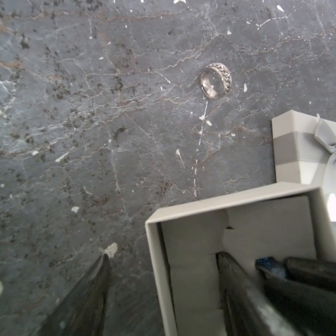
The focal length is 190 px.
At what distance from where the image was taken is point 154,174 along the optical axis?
4.40 inches

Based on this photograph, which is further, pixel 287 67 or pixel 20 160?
pixel 287 67

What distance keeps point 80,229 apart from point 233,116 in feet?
0.397

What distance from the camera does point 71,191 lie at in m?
0.095

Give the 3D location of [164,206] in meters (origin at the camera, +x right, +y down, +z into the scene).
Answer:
(-0.002, 0.021, 0.112)

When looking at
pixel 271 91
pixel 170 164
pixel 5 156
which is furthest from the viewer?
pixel 271 91

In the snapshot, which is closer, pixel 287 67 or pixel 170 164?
pixel 170 164

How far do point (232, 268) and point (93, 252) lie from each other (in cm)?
6.6

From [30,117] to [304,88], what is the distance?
0.709 feet

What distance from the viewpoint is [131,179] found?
0.350ft

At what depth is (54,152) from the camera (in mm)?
94

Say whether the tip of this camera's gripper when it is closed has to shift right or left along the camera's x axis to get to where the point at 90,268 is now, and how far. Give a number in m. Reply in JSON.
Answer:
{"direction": "left", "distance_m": 0.033}

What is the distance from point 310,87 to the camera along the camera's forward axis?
0.579ft

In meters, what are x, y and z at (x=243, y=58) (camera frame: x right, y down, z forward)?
(0.061, -0.083, 0.151)

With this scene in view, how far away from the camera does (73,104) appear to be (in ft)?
0.329

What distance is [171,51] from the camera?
0.417ft

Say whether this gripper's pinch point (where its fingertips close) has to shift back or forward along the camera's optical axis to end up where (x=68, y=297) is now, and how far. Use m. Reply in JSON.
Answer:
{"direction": "back", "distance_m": 0.029}

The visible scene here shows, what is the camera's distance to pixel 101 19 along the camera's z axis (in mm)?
112

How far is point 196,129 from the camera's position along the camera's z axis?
0.126 m

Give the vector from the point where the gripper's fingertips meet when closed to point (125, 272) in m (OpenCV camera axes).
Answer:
(-0.020, 0.004, 0.002)

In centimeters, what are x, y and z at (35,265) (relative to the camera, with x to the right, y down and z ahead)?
(-6.1, 4.1, 8.6)

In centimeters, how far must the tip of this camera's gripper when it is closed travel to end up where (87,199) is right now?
5.1

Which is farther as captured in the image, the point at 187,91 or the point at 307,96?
the point at 307,96

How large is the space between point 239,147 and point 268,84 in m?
0.064

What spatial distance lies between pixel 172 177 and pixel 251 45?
0.129m

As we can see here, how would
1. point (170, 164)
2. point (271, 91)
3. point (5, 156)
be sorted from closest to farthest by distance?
point (5, 156) → point (170, 164) → point (271, 91)
